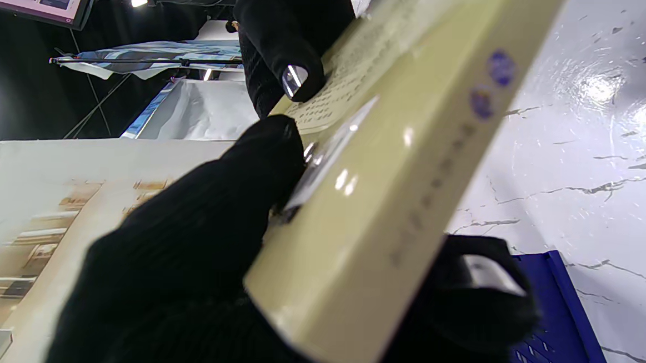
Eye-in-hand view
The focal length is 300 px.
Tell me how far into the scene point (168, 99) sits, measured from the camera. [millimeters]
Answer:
2606
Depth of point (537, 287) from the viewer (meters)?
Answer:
0.197
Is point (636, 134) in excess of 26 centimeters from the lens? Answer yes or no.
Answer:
no
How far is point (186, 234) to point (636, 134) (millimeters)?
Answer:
219
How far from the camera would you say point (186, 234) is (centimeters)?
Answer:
6.3
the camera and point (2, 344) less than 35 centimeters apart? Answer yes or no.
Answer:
no
